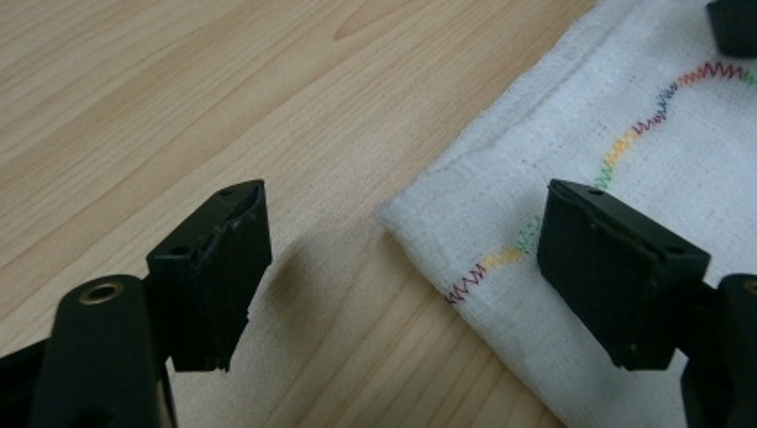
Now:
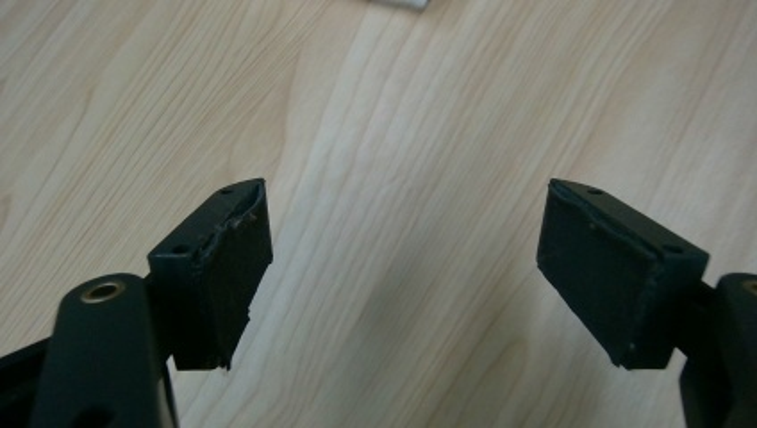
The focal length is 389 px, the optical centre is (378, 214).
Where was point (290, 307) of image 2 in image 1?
out of view
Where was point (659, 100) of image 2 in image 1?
out of view
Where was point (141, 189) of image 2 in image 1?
out of view
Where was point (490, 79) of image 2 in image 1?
out of view
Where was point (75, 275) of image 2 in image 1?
out of view
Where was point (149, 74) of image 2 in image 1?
out of view
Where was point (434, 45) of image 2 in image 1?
out of view
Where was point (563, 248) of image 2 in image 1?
on the gripper
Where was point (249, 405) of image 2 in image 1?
out of view
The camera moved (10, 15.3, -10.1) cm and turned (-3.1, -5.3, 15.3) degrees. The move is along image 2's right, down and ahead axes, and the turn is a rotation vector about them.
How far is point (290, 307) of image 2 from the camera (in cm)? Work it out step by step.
In image 1: out of view, so can't triangulate
Depth ~ 13.9 cm
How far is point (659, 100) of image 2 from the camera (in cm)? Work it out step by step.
In image 1: out of view, so can't triangulate
Depth ~ 13.4 cm
